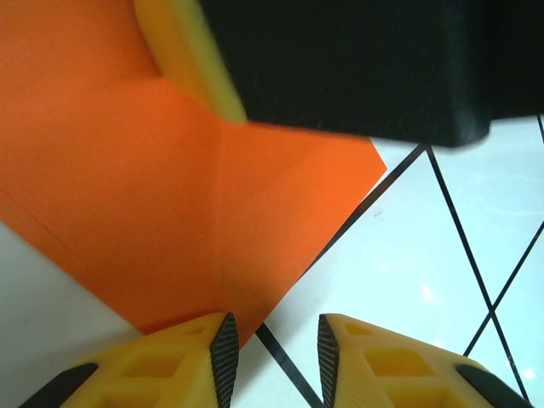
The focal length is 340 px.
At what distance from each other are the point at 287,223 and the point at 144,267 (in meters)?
0.043

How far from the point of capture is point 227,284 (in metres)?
0.094

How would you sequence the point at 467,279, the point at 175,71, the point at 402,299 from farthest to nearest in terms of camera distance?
the point at 467,279 → the point at 402,299 → the point at 175,71

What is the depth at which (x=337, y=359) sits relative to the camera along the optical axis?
0.070 metres

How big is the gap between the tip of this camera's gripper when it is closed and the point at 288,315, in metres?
0.013

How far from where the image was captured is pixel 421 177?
0.138 m

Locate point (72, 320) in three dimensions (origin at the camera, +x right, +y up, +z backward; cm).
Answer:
(-4.4, -2.6, -7.5)

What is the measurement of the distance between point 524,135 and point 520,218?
46 millimetres

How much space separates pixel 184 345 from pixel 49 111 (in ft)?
0.189

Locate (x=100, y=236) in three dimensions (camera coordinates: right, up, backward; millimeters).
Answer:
(-39, -7, -77)

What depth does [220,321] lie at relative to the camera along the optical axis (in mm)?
84

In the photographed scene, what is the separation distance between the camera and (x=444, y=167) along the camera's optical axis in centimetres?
14.6

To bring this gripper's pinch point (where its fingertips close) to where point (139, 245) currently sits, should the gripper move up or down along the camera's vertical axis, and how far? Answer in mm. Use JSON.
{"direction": "up", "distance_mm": 25}

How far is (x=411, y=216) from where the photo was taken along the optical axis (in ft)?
0.444

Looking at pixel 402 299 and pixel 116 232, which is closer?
pixel 116 232

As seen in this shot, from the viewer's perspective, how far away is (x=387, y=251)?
0.128 metres

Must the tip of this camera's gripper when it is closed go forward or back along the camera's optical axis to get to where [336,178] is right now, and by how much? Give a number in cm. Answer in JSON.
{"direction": "forward", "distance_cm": 2.0}

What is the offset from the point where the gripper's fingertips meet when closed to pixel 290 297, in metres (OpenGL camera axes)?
(0.005, 0.006, -0.012)

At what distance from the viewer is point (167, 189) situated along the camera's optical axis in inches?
3.33

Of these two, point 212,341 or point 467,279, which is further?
point 467,279

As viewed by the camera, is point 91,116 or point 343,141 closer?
point 91,116

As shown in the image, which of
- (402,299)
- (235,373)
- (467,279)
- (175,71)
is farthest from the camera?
(467,279)

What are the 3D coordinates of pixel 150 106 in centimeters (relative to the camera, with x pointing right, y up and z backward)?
(-2.9, 2.4, -8.2)

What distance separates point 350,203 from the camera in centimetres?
11.7

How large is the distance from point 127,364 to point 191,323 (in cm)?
1.9

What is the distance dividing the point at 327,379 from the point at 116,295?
55 mm

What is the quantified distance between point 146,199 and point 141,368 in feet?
0.124
